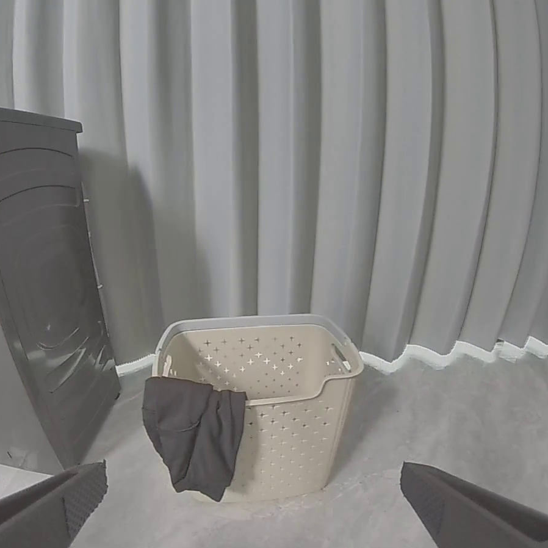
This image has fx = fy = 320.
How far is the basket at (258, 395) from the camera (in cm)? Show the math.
True span ≈ 41.9 cm
Endpoints: (255, 317), (264, 500)
Span in pixels = √((264 - 255)² + (500 - 317)²) = 183 px
Distance from the camera = focal length · true span / span in pixels = 320 · 41.9 / 183 = 73.3 cm
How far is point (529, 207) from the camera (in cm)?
86.7
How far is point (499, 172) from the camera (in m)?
0.88
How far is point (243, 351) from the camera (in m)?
0.76
